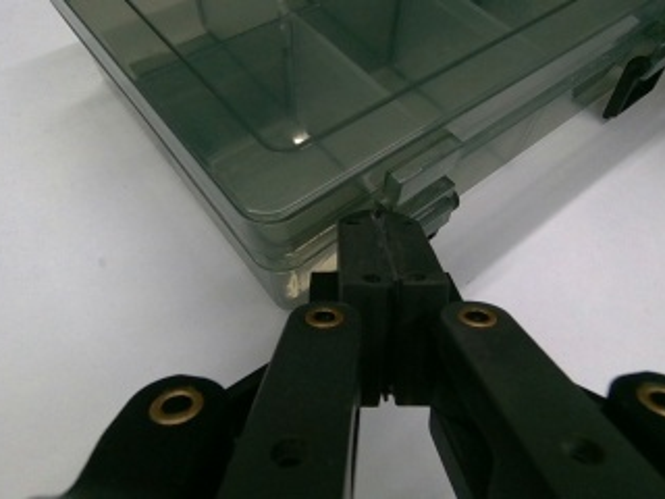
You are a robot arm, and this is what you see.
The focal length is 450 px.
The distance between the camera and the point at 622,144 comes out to 0.166 metres.
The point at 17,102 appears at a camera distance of 0.171 metres.
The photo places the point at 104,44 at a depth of 0.115 metres.
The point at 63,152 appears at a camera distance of 0.159 metres.
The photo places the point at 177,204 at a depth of 0.149 metres.
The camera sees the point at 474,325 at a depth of 0.071 metres.
